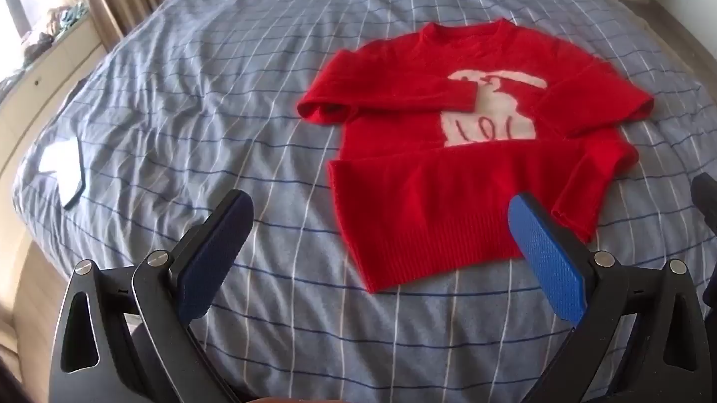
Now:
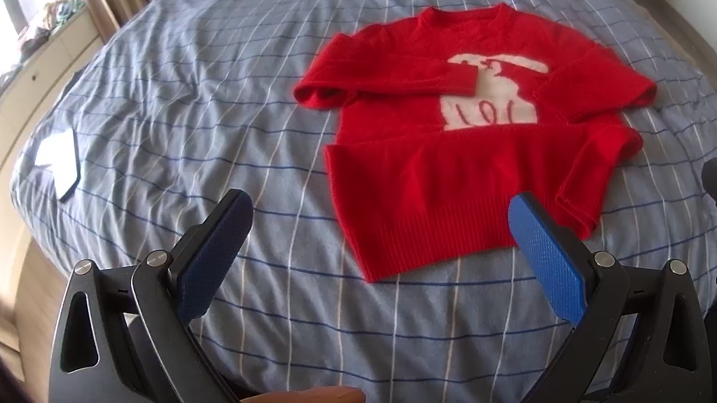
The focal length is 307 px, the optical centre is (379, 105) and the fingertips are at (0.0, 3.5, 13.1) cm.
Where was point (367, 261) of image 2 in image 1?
[368, 272]
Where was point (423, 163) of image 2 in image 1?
[423, 178]
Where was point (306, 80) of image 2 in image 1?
[309, 96]
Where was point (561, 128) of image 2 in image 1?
[558, 143]
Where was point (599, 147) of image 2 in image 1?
[595, 162]
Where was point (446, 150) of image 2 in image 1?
[446, 166]
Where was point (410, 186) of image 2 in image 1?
[410, 201]
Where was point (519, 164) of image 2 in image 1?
[516, 179]
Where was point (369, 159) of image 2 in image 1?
[370, 174]
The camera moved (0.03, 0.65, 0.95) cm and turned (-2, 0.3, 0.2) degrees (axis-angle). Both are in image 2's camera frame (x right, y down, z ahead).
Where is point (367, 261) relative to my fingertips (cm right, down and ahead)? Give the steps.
In image 1: (368, 272)
Lens distortion: too large to triangulate
Estimated depth ≈ 22.8 cm
Right of the camera ≈ -1.0 cm
Down from the camera ≈ 12.8 cm
From the fingertips = (right, down, depth) − fingertips = (-1.0, 12.8, 22.8) − (0.0, 3.5, 13.1) = (-1.0, 9.3, 9.7) cm
Between the fingers? no
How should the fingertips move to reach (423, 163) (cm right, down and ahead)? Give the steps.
In image 1: (423, 178)
Lens distortion: small
Without the rotation = (423, 178) rotated by (2, -0.3, -0.2) degrees = (421, 167)
Disparity in y = 167 − 163 = 4 px, too small to triangulate
Estimated depth ≈ 27.3 cm
Right of the camera = (x − centre x) × depth / focal length = (423 − 379) × 27.3 / 307 = 3.9 cm
Down from the camera = (y − centre y) × depth / focal length = (163 − 105) × 27.3 / 307 = 5.2 cm
From the fingertips = (right, down, depth) − fingertips = (3.9, 5.2, 27.3) − (0.0, 3.5, 13.1) = (3.9, 1.7, 14.2) cm
Between the fingers? no
